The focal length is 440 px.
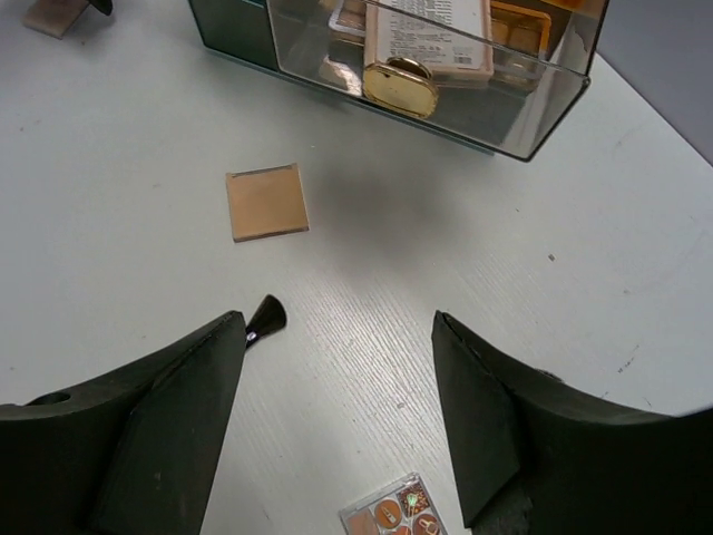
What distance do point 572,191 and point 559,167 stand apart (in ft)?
0.092

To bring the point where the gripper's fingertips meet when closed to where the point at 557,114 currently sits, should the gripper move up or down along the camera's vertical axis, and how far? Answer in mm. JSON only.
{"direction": "up", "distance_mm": 94}

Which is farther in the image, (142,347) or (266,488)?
(142,347)

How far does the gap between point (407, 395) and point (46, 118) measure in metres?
0.438

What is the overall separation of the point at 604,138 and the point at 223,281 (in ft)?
1.355

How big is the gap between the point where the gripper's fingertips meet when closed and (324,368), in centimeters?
22.0

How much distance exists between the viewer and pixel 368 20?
0.230 metres

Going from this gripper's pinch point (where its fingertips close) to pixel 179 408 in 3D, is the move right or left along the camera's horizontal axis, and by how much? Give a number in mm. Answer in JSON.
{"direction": "left", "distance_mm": 33}

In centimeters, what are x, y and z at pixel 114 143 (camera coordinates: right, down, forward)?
(-23.7, -12.8, 42.3)

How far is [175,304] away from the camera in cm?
37.2

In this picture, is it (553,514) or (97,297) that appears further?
(97,297)

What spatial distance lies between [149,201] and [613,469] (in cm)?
42.7

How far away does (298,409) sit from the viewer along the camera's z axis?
348 millimetres

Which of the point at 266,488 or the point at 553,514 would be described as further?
the point at 266,488

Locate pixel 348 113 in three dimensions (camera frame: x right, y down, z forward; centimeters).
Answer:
(-0.9, -16.6, 44.9)

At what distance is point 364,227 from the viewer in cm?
40.6

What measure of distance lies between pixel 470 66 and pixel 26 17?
0.506 meters

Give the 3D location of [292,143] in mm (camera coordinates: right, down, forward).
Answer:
(-64, -130, 433)

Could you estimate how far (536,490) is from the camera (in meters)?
0.067

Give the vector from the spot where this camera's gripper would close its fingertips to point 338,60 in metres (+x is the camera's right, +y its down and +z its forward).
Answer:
(-0.004, -0.139, 0.100)

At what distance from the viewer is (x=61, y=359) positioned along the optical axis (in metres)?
0.352

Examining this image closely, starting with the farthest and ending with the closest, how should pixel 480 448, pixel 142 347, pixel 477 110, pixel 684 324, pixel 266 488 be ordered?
pixel 684 324 > pixel 142 347 > pixel 266 488 > pixel 477 110 > pixel 480 448

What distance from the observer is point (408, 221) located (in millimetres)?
410

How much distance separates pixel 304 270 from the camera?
389mm

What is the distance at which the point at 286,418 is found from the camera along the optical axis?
1.132ft

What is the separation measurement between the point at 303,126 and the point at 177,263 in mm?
183

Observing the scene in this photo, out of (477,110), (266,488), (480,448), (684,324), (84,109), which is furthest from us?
(84,109)
